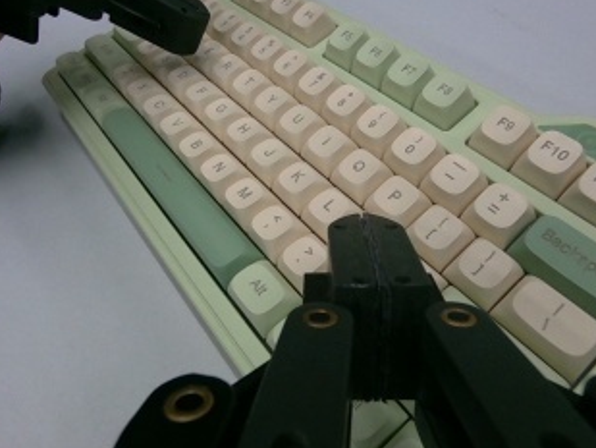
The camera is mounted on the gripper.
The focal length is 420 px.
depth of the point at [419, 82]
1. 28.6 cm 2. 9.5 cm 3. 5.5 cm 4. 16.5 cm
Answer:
4
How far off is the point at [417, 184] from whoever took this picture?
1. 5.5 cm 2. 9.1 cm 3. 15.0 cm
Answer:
3
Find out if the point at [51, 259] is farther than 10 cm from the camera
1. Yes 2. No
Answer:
1
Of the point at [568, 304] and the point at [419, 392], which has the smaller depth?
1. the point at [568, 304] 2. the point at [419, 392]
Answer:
2
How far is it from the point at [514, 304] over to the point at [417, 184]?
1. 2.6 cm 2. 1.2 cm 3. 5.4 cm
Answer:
3
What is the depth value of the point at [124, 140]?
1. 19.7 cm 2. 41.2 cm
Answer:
1
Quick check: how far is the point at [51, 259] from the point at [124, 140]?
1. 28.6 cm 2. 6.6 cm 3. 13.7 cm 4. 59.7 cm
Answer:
2
